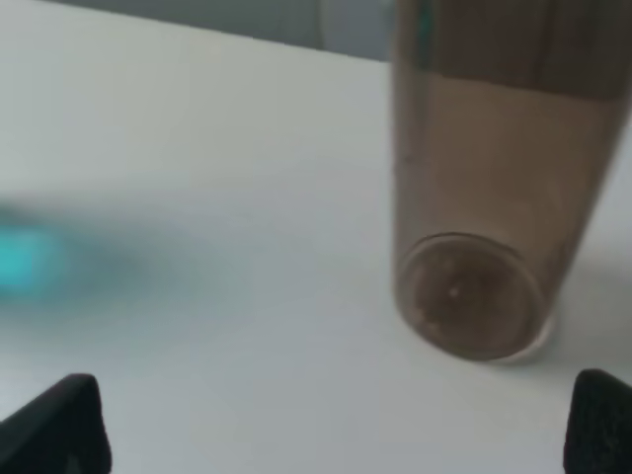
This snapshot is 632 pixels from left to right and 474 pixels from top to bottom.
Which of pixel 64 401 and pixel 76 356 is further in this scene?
pixel 76 356

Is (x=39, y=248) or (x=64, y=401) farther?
(x=39, y=248)

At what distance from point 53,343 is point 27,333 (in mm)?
14

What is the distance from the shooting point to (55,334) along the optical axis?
0.27m

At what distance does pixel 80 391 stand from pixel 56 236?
8.66 inches

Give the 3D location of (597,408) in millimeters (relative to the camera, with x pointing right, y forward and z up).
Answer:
(48, 105, -29)

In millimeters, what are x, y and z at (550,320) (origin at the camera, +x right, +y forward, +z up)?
(102, 266, -36)

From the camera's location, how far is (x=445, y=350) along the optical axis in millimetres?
259

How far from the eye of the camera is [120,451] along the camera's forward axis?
23.2 centimetres

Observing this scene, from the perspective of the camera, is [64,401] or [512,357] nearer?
[64,401]

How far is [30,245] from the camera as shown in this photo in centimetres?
30.3

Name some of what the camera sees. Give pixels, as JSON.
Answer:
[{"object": "bottle", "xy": [484, 207]}]

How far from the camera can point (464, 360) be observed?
0.26m

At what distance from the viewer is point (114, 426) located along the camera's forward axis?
239 mm

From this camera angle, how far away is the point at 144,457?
0.748 feet

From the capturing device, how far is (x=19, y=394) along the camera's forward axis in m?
0.25

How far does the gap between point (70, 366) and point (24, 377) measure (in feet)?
0.06

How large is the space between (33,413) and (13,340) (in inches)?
7.34
